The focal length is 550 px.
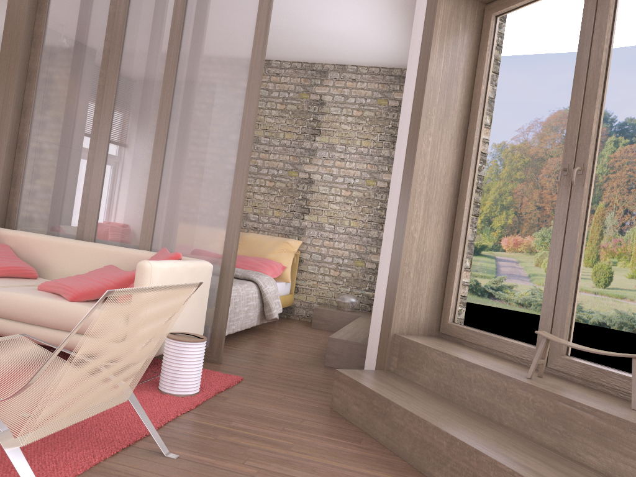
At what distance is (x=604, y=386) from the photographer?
264 centimetres

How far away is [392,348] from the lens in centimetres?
356

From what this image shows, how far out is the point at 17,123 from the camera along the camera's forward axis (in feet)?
15.3

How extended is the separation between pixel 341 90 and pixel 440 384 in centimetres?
463

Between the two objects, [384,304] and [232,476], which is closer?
[232,476]

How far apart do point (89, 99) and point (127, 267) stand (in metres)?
1.54

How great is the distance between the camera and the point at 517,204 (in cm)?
327

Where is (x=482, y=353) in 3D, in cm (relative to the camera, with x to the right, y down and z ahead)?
(98, 68, 329)

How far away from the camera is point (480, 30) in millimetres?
3739

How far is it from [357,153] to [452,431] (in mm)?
4733

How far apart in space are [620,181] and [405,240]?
1.29 meters

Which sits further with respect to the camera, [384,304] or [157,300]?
[384,304]

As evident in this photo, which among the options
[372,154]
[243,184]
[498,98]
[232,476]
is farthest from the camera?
[372,154]

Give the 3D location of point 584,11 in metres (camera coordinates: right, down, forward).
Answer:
(1.45, -1.23, 3.00)

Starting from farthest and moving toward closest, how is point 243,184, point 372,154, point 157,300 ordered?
point 372,154
point 243,184
point 157,300

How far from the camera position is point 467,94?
372 centimetres

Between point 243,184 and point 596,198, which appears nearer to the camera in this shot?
point 596,198

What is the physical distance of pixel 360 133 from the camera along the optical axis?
6.80 metres

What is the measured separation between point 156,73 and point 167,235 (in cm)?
129

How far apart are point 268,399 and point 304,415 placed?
0.31 metres

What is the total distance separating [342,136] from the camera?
6851mm

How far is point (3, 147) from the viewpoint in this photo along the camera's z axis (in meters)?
4.58

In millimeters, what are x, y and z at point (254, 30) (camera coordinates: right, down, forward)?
(-472, -1556, 4125)
